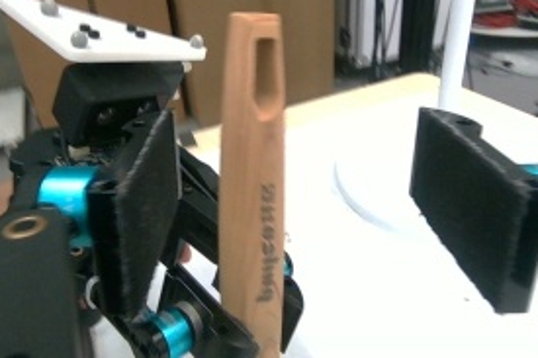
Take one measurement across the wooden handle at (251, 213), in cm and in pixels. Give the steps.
Physical span ≈ 9.8 cm
Opposite edges: (250, 331), (253, 14)
Apparent span = √((253 − 250)² + (331 − 14)²) = 317 px
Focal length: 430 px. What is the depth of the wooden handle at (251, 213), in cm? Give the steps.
Distance = focal length × physical span / apparent span = 430 × 9.8 / 317 = 13.3 cm
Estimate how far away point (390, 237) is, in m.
0.379
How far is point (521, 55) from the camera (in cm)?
255.1
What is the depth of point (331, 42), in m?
2.033
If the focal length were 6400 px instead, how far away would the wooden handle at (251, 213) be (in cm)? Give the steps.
Distance = focal length × physical span / apparent span = 6400 × 9.8 / 317 = 197.9 cm
